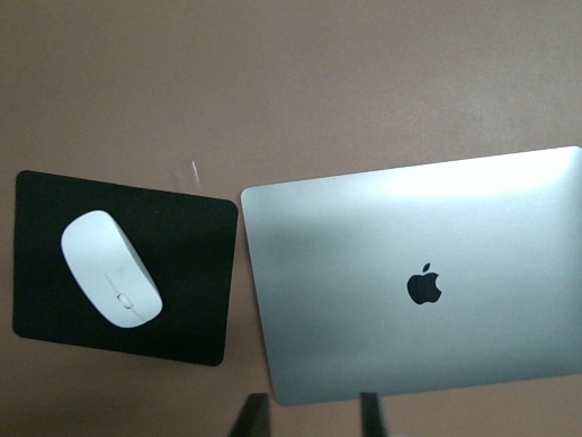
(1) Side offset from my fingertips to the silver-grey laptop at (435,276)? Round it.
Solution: Something like 9 cm to the right.
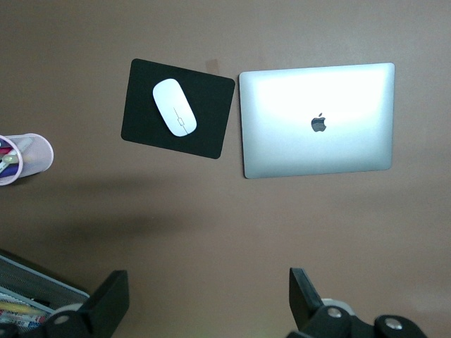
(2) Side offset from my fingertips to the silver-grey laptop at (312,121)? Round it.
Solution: Something like 18 cm to the right.
